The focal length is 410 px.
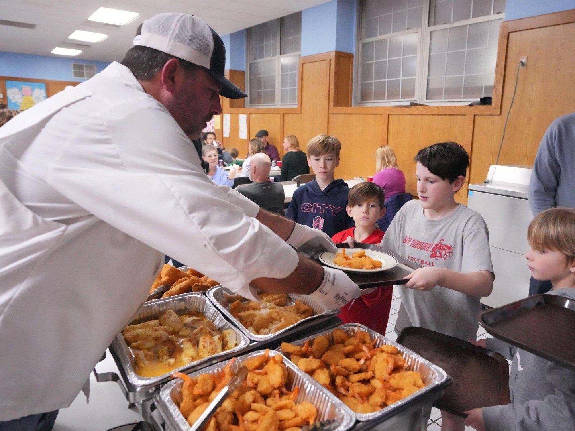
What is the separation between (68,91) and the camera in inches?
41.3

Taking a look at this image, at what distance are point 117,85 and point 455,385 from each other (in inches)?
47.7

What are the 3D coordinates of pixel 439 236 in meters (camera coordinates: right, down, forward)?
(0.63, 0.09, 1.72)

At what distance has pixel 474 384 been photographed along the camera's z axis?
116 cm

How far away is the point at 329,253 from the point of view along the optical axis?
1.68 m

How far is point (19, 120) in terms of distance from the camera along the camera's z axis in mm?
1009

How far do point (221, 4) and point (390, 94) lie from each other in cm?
279

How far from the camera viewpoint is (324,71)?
591cm

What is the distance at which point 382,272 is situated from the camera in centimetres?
146

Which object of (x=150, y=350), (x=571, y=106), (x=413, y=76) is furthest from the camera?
(x=413, y=76)

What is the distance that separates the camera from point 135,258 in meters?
1.07

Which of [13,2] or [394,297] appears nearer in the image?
[394,297]

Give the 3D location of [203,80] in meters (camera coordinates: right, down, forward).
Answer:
(-0.24, -0.39, 1.19)

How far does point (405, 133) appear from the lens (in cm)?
487

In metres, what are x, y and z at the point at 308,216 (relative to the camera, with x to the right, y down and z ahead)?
(0.13, 0.01, 2.67)

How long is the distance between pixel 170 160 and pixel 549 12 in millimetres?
3840

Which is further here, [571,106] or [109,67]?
[571,106]

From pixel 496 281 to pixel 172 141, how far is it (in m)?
3.05

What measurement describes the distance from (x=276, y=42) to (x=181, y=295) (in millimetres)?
6896

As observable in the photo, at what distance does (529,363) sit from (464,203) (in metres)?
3.30

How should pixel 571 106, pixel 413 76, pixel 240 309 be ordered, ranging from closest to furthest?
pixel 240 309 < pixel 571 106 < pixel 413 76

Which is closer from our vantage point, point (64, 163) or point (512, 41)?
point (64, 163)

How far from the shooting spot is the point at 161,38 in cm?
113
